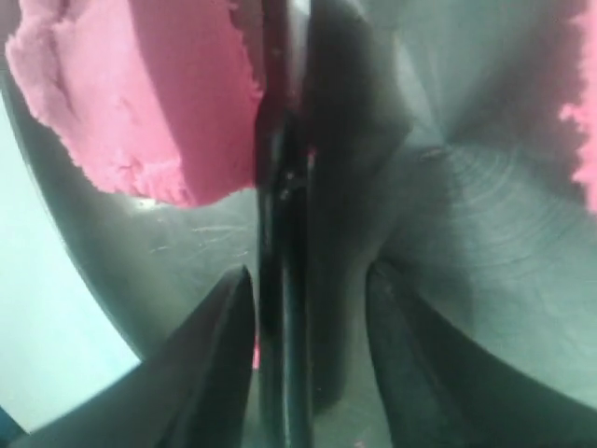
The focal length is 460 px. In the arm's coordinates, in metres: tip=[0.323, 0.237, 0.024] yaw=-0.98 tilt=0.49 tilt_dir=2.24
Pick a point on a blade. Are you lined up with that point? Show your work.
Blade: at (281, 281)
Spot straight below the gripper: (302, 331)
Error right in the image ≈ -0.005 m
Error up in the image ≈ 0.016 m
Image right, in the arm's axes = (cos(yaw), sin(yaw)) = (cos(-0.98), sin(-0.98)) = (0.557, -0.830)
Image up, in the arm's axes = (-sin(yaw), cos(yaw)) = (0.830, 0.557)
Move = error right × image right + error up × image up = -0.005 × (0.557, -0.830) + 0.016 × (0.830, 0.557) = (0.010, 0.013) m
New position = tip + move = (0.323, 0.237) + (0.010, 0.013) = (0.333, 0.250) m
Distance to move = √(0.010² + 0.013²) = 0.016 m
Lined up (within 0.02 m)? 0.016 < 0.02, so yes
